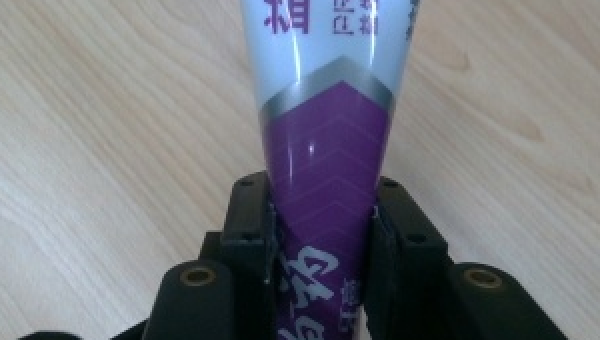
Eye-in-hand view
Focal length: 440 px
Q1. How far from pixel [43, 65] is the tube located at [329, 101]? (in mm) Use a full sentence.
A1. The distance from the tube located at [329, 101] to pixel [43, 65] is 181 millimetres.

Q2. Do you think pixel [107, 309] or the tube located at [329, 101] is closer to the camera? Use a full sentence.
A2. Between pixel [107, 309] and the tube located at [329, 101], the one more in the foreground is the tube located at [329, 101].

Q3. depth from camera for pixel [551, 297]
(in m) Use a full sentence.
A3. Measured from the camera, pixel [551, 297] is 0.205 metres away.

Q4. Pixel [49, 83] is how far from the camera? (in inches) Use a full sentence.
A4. From where the picture was taken, pixel [49, 83] is about 7.9 inches away.

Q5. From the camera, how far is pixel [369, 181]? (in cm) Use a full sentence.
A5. The estimated depth of pixel [369, 181] from the camera is 8.5 centimetres.

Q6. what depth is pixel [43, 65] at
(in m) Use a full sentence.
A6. Pixel [43, 65] is at a depth of 0.202 metres.

